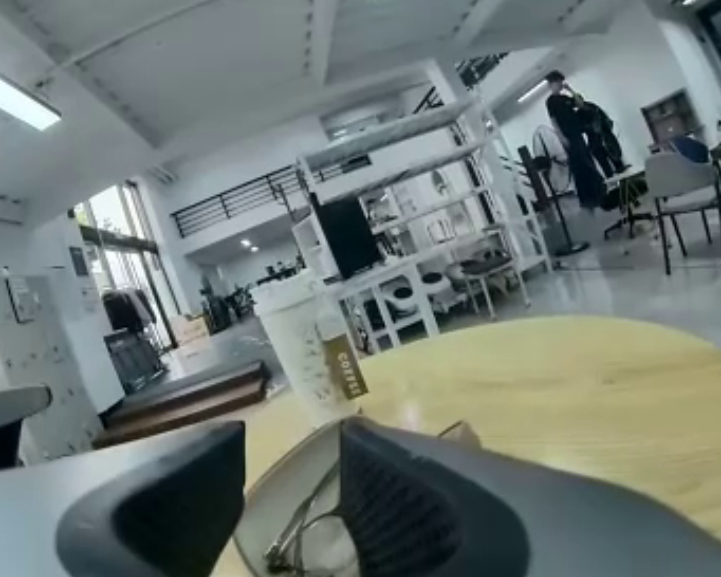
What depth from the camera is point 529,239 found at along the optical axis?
3.440 m

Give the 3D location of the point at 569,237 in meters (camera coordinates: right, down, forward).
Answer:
(2.380, -0.536, 3.402)

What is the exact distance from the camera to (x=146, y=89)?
6.684 ft

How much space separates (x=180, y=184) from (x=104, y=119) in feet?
7.623

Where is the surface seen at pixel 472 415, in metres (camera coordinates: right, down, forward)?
(0.117, 0.128, 0.319)

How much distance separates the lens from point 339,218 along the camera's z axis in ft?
6.136

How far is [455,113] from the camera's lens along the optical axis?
3.110 meters

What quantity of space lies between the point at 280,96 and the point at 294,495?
360.8 cm

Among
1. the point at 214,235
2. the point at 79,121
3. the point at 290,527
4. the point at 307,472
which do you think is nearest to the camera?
the point at 290,527

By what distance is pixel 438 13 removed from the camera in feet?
9.046

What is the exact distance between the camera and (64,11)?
0.950 metres

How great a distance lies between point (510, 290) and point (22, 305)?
445.3 cm

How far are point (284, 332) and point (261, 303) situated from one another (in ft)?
0.136

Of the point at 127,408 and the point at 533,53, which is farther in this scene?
the point at 533,53

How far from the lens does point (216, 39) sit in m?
1.920

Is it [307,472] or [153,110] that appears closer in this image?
[307,472]

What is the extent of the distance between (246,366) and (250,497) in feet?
10.060

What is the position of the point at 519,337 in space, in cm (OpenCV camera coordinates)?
(23.0, 7.0, 45.3)

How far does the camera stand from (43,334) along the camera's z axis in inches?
79.63

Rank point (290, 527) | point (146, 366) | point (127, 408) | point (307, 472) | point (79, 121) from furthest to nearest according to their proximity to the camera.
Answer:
point (146, 366) > point (127, 408) > point (79, 121) > point (307, 472) > point (290, 527)

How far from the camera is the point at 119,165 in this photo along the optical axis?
2.601 metres

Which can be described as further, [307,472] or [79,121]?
[79,121]

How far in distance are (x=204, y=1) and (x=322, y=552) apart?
2.666 metres
